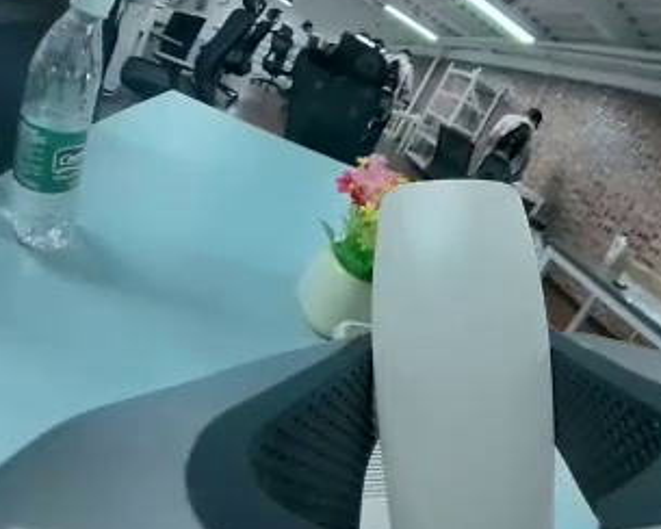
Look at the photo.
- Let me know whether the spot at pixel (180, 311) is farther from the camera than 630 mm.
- no
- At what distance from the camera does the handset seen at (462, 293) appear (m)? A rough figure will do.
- Roughly 0.09 m.
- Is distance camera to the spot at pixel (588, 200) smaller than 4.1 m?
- yes
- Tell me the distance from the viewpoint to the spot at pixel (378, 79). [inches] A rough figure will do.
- Its depth is about 51 in.
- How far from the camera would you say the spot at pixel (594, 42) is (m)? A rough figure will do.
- 2.40 m, roughly.
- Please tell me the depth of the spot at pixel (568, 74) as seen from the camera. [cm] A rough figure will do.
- Looks like 271 cm.
